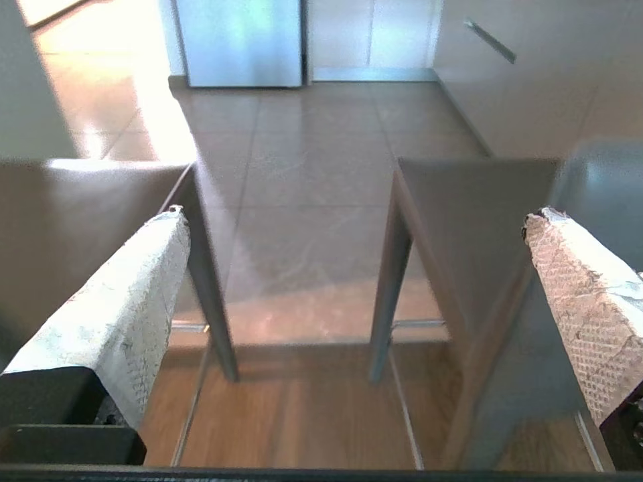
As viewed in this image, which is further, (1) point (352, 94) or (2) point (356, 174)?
(1) point (352, 94)

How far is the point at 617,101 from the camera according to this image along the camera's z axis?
3.244 feet

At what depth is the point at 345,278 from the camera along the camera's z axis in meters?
1.257

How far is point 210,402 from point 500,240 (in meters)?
0.730

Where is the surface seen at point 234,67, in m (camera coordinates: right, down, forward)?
(-0.456, -0.914, 2.278)

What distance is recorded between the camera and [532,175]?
634 mm

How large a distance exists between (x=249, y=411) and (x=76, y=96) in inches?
79.77

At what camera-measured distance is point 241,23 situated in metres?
2.140

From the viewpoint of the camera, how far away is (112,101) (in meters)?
2.179

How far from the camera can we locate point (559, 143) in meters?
1.228

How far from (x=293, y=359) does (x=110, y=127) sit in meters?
1.506

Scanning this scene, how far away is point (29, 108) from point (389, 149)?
1.286 metres

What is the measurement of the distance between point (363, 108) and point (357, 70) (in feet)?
1.223

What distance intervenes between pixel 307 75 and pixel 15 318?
2226mm

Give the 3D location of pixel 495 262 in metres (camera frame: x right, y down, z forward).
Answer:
(0.197, 0.024, 0.490)

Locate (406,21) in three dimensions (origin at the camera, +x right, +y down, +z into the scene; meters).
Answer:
(0.440, -1.146, 2.257)

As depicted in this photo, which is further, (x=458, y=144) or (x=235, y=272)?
(x=458, y=144)

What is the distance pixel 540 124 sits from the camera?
52.11 inches

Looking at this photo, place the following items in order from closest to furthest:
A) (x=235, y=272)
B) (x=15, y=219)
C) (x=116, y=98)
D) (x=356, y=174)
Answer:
(x=15, y=219)
(x=235, y=272)
(x=356, y=174)
(x=116, y=98)

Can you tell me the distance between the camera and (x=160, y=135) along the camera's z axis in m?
1.916

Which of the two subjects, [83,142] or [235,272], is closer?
[235,272]

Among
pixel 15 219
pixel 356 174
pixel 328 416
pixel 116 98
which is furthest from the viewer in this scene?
pixel 116 98

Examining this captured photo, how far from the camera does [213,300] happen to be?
77.9 centimetres
